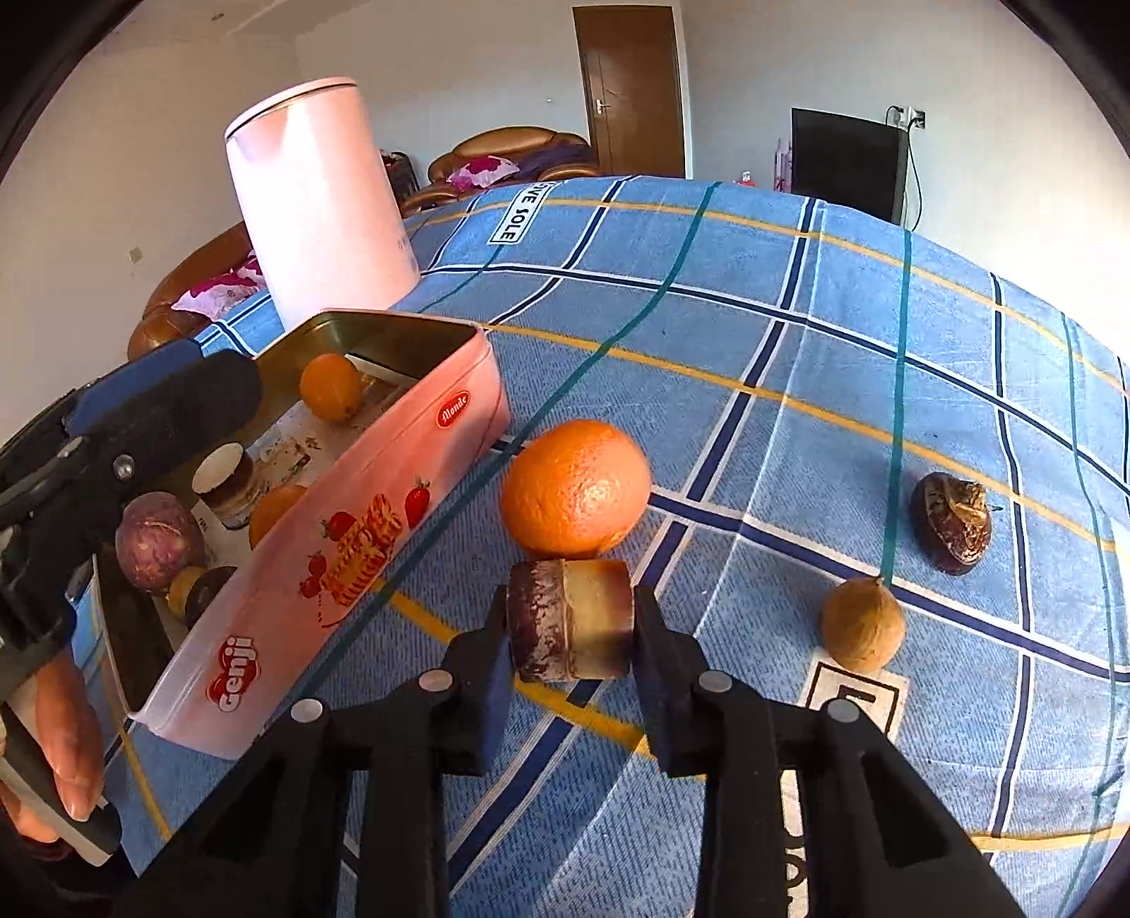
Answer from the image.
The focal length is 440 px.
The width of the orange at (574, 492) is 0.043 meters.
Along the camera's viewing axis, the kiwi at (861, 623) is 0.095 meters out.
